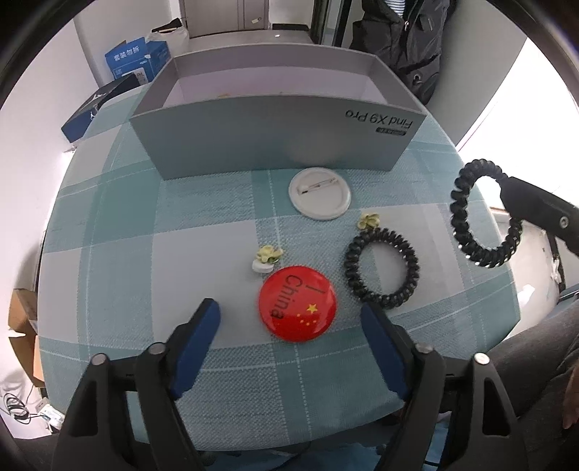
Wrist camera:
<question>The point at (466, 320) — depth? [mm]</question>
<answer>about 119 millimetres</answer>
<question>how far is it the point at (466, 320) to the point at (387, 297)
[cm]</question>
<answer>about 7.8 centimetres</answer>
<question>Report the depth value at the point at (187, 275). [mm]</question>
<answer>about 122 millimetres</answer>
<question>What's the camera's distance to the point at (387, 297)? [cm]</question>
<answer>about 11.8 centimetres</answer>
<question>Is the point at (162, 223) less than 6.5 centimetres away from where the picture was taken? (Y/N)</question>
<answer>N</answer>
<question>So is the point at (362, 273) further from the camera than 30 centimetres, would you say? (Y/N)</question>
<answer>N</answer>
